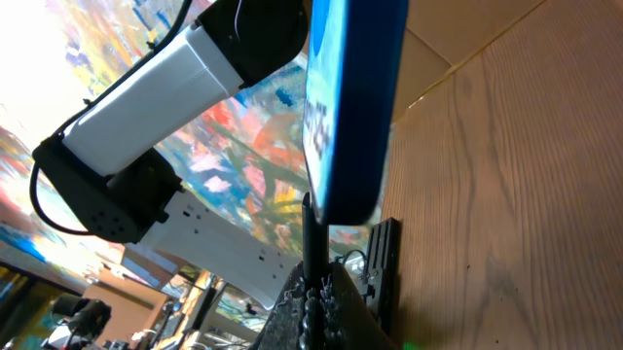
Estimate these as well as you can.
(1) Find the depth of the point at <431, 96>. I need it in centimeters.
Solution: About 74.2 centimeters.
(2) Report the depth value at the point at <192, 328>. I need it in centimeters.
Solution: Around 138.5 centimeters.
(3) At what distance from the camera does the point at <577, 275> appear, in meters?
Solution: 0.297 meters.
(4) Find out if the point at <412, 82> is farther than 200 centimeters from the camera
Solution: No
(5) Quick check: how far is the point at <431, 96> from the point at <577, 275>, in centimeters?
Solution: Around 52.5 centimeters.
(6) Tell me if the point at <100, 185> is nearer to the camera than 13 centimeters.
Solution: No
